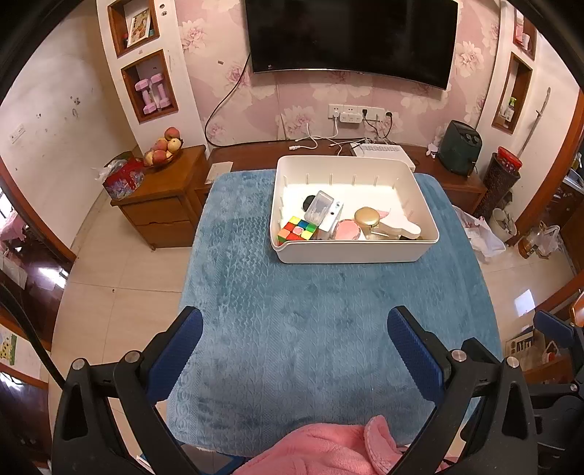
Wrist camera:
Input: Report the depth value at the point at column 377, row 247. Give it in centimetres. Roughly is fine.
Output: 36 centimetres.
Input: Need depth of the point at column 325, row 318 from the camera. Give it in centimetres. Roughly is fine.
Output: 36 centimetres.
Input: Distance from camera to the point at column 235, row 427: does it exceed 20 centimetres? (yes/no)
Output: Yes.
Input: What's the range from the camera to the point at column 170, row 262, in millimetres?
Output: 1219 millimetres.
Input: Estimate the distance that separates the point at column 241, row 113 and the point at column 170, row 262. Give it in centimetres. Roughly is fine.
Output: 96 centimetres.
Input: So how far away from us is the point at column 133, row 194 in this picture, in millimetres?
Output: 890 millimetres.
